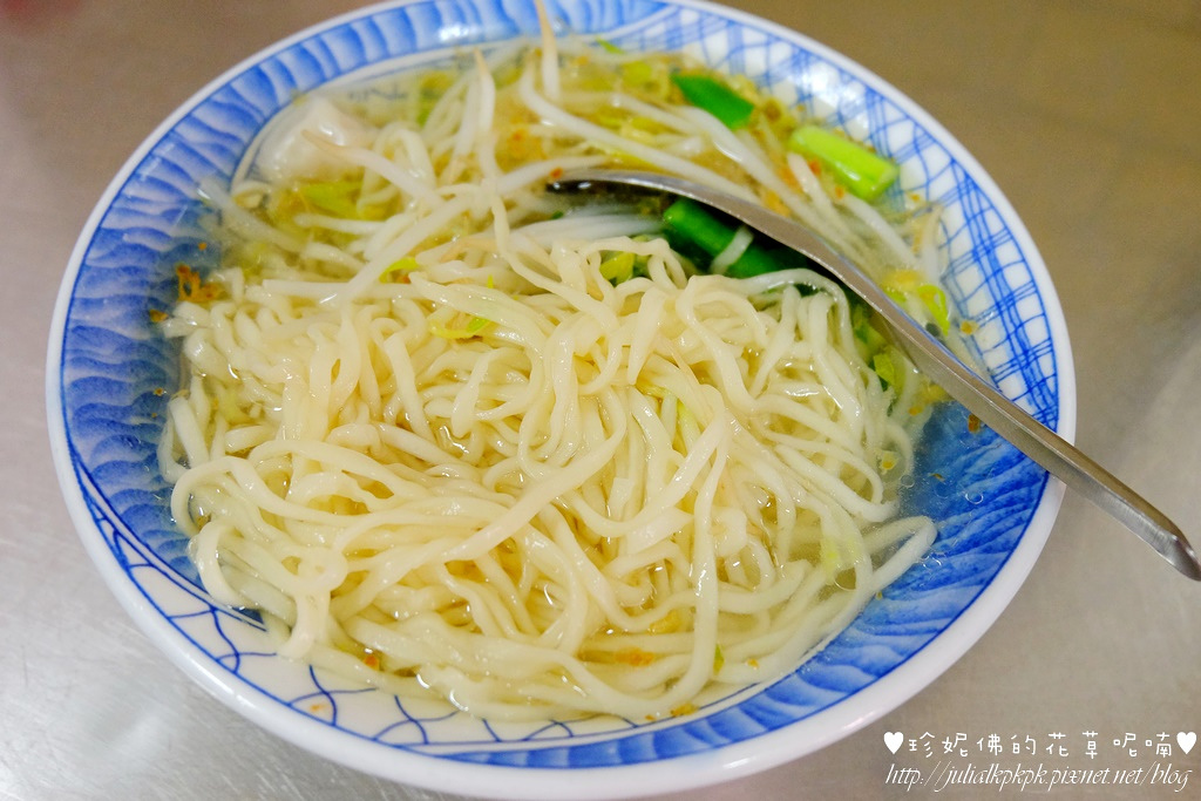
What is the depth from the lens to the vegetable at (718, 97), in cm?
28.5
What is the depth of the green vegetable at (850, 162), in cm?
26.9
